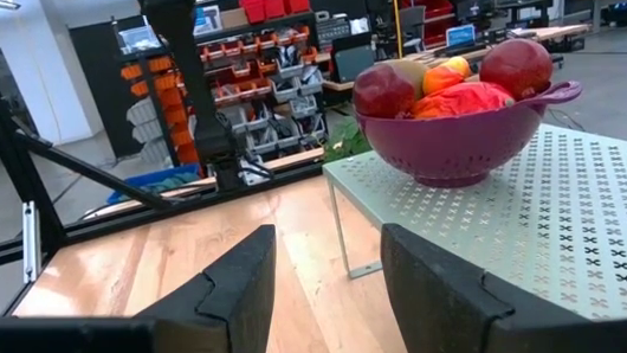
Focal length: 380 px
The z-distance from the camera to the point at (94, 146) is 4.68 meters.
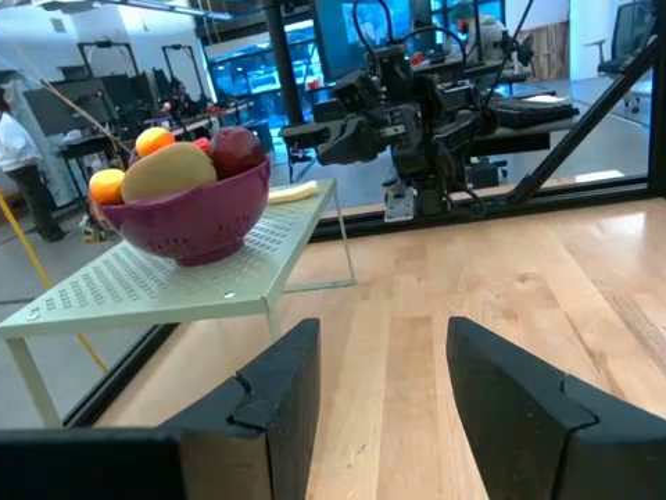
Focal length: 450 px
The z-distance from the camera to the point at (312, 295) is 0.64 meters.
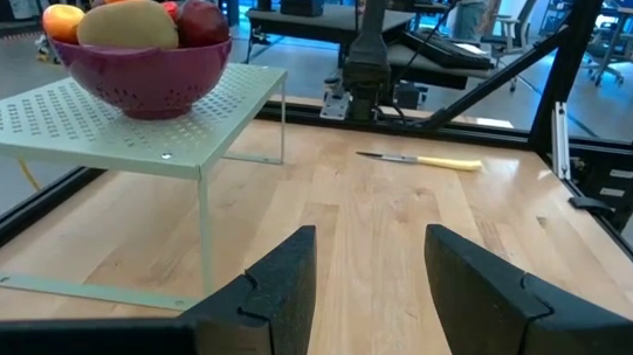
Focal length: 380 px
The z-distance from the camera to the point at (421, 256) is 0.44 meters.
